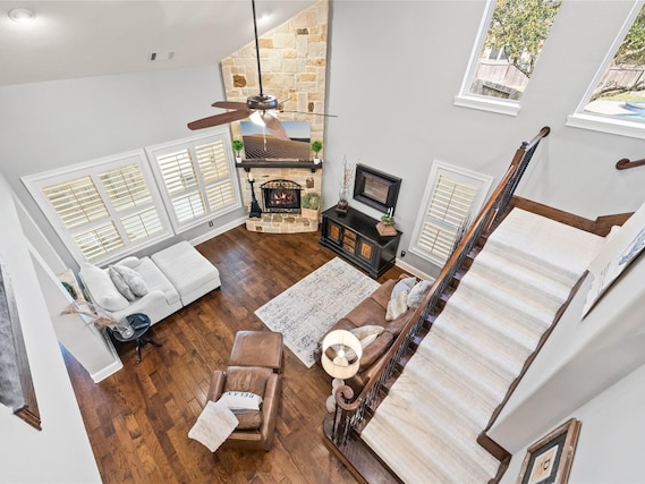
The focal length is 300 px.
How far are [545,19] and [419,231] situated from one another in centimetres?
292

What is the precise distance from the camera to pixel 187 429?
338cm

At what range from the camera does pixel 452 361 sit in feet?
9.71

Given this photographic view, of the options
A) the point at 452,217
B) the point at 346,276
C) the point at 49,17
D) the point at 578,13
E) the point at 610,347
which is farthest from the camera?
the point at 346,276

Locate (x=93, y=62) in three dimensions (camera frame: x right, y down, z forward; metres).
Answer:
(-2.64, -2.06, 3.31)

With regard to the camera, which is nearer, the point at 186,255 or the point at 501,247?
the point at 501,247

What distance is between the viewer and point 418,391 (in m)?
2.98

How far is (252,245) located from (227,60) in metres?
3.32

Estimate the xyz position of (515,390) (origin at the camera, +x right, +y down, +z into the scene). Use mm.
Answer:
(1601, 1239, 2551)

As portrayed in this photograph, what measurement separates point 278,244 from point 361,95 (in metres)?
3.15

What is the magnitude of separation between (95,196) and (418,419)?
17.2ft

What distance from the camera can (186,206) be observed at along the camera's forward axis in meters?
5.58

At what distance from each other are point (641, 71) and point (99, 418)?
681cm

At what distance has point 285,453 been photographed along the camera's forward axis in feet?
10.6

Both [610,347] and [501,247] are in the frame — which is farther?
[501,247]

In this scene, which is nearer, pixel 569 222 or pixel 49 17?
pixel 49 17

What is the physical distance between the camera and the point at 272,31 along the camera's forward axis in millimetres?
4665

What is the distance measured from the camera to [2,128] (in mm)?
3377

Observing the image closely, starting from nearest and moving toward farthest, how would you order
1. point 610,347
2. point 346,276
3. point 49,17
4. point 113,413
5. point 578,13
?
1. point 610,347
2. point 49,17
3. point 578,13
4. point 113,413
5. point 346,276

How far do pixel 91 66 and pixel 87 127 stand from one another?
93 cm

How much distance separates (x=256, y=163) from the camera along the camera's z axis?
5789 mm

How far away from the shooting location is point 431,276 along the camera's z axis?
526 cm

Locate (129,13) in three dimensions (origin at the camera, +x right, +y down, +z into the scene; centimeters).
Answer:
(-176, -208, 263)
